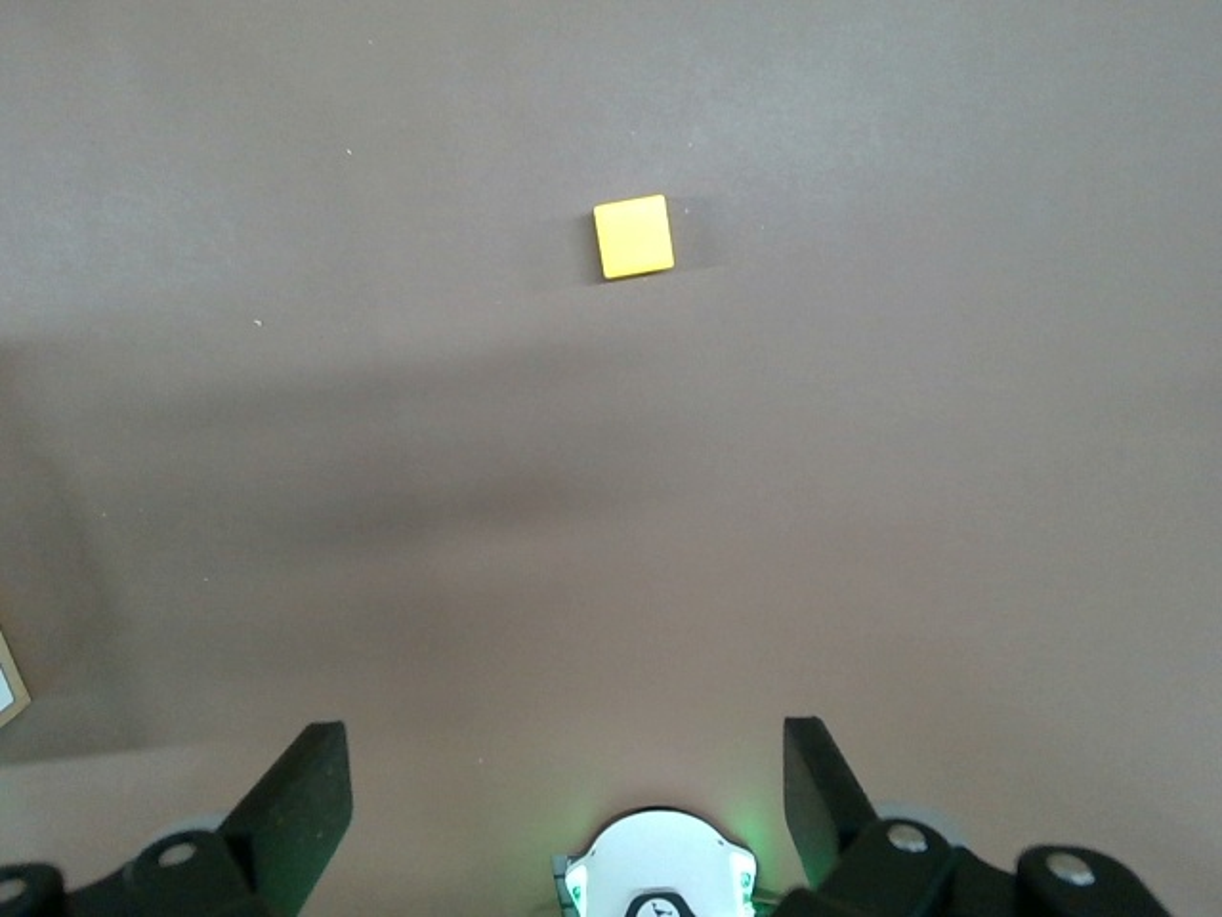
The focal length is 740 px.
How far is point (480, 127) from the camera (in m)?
0.541
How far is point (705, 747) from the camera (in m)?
0.692
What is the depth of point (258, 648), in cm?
67.2
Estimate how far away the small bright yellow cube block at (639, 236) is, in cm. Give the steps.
Real size ≈ 5.2 cm
Edge pixels: (598, 243), (670, 231)
Size in pixels = sqrt((670 - 598)^2 + (243 - 231)^2) = 73 px
Depth = focal length * real size / size in pixels = 740 * 5.2 / 73 = 52.7 cm
